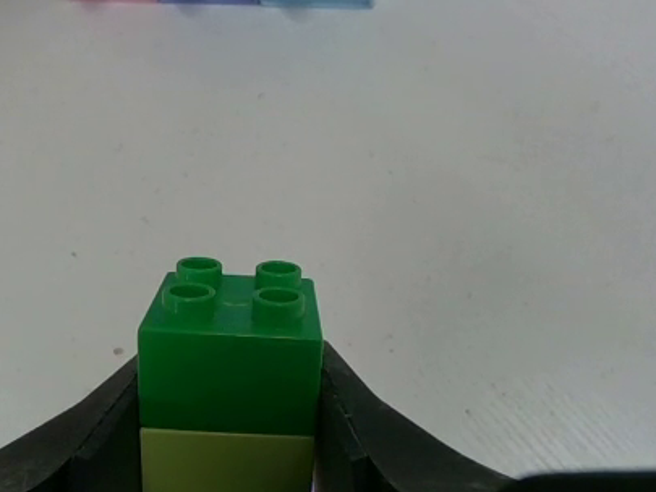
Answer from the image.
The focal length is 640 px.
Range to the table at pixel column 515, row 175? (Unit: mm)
345 millimetres from the camera.
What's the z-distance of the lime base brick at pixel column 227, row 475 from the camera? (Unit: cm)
Looks like 11.4 centimetres.
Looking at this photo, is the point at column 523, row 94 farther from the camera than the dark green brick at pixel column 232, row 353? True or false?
true
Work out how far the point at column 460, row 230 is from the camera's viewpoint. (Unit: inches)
13.3 inches from the camera.
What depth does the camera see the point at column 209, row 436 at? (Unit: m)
The camera is 0.112 metres from the point at column 209, row 436.
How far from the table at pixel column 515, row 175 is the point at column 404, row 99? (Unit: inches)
Just about 3.0 inches.
